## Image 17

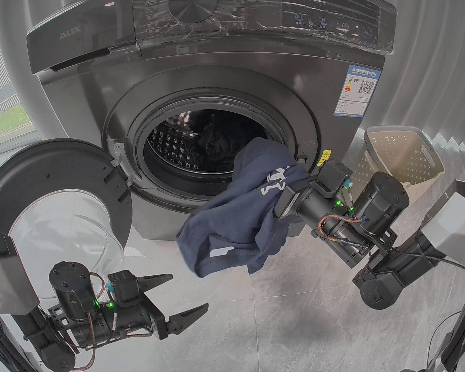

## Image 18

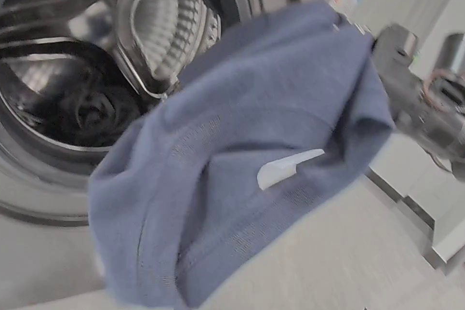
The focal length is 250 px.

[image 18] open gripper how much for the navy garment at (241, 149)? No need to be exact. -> 4 inches.
